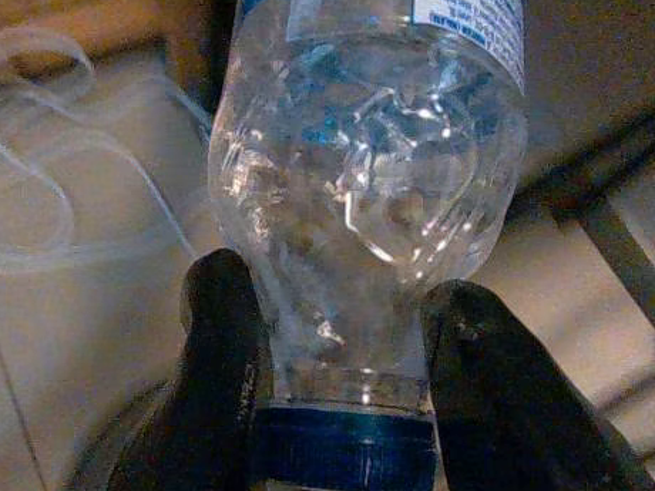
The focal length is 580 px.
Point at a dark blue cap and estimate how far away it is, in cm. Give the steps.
Position in the image: (350, 451)
Endpoints: (341, 490), (347, 412)
Apparent size = sqrt((347 - 341)**2 + (490 - 412)**2) = 78 px
Real size ~ 1.1 cm
Depth = focal length * real size / apparent size = 580 * 1.1 / 78 = 8.2 cm
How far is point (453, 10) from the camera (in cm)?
10.2
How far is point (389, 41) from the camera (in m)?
0.101
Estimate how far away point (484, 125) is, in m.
0.108
